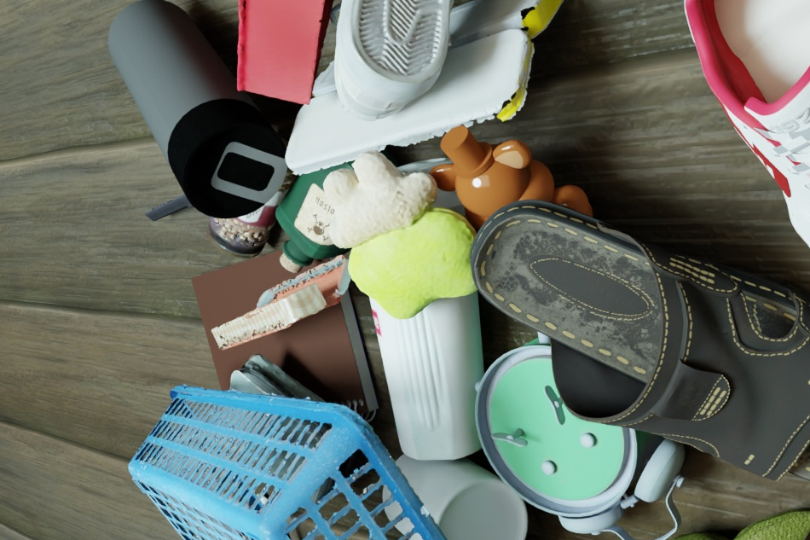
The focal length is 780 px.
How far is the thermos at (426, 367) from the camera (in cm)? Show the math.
Opposite edges: (432, 302), (443, 461)
Actual size across the view ≈ 12.0 cm
Apparent size = √((443 − 432)² + (461 − 302)²) = 159 px
Distance from the camera = focal length × actual size ÷ apparent size = 780 × 12.0 ÷ 159 = 58.9 cm
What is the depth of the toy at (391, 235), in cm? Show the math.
Opposite edges: (361, 154), (438, 299)
Actual size across the view ≈ 10.5 cm
Apparent size = √((438 − 361)² + (299 − 154)²) = 164 px
Distance from the camera = focal length × actual size ÷ apparent size = 780 × 10.5 ÷ 164 = 49.9 cm
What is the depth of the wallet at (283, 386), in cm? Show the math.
Opposite edges: (241, 366), (332, 485)
Actual size across the view ≈ 13.8 cm
Apparent size = √((332 − 241)² + (485 − 366)²) = 150 px
Distance from the camera = focal length × actual size ÷ apparent size = 780 × 13.8 ÷ 150 = 71.8 cm
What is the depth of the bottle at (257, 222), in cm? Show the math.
Opposite edges: (210, 234), (293, 180)
Actual size across the view ≈ 9.0 cm
Apparent size = √((293 − 210)² + (234 − 180)²) = 99 px
Distance from the camera = focal length × actual size ÷ apparent size = 780 × 9.0 ÷ 99 = 70.9 cm
